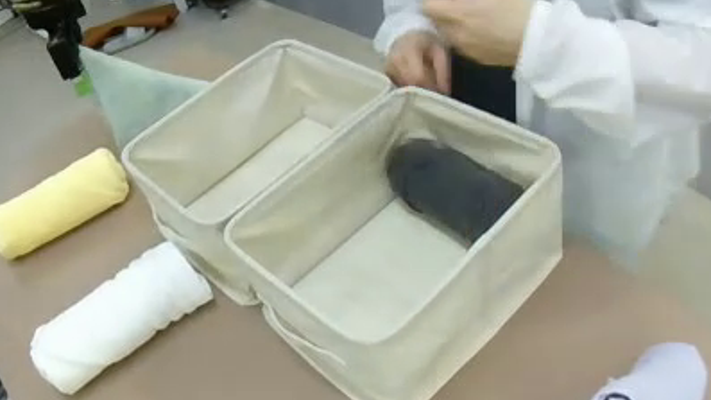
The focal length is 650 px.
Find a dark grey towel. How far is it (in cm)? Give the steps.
Pixel: (459, 194)
Edge pixels: (426, 218), (466, 157)
Apparent span = √((466 - 426)² + (218 - 157)²) = 73 px
True span ≈ 8.2 cm
Distance from the camera = focal length · true span / apparent span = 650 · 8.2 / 73 = 73.0 cm
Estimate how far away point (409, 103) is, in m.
0.702
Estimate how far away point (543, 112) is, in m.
0.702
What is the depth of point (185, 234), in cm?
71.5
